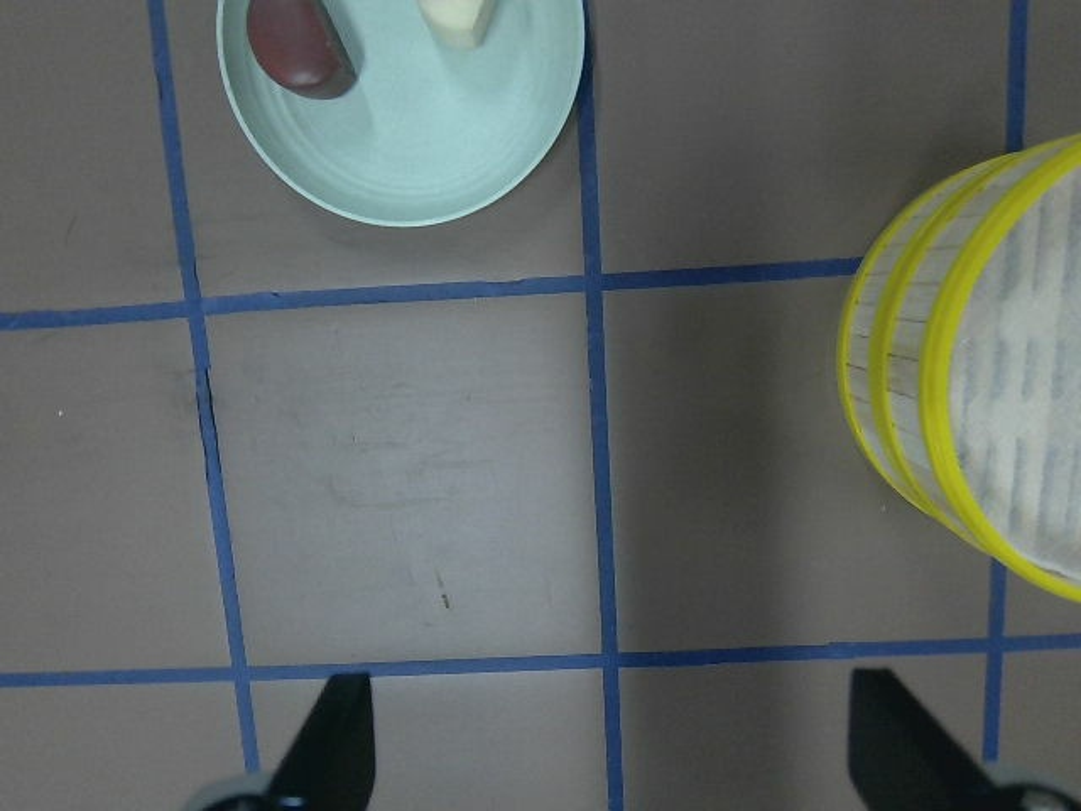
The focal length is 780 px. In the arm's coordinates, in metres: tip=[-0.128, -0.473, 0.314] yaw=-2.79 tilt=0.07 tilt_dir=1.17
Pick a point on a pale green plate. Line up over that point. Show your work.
Pale green plate: pixel (441, 127)
Going straight down, the gripper lands at: (589, 421)
Error right in the image ≈ -0.084 m
Error up in the image ≈ 0.174 m
Image right, in the arm's axes = (cos(yaw), sin(yaw)) = (cos(-2.79), sin(-2.79)) = (-0.939, -0.344)
Image up, in the arm's axes = (-sin(yaw), cos(yaw)) = (0.344, -0.939)
Move = error right × image right + error up × image up = -0.084 × (-0.939, -0.344) + 0.174 × (0.344, -0.939) = (0.139, -0.134) m
Goal = tip + move = (-0.128, -0.473) + (0.139, -0.134) = (0.011, -0.607) m
Length of the move = √(0.139² + (-0.134)²) = 0.193 m
Already lined up (within 0.02 m)? 0.193 ≥ 0.02, so no
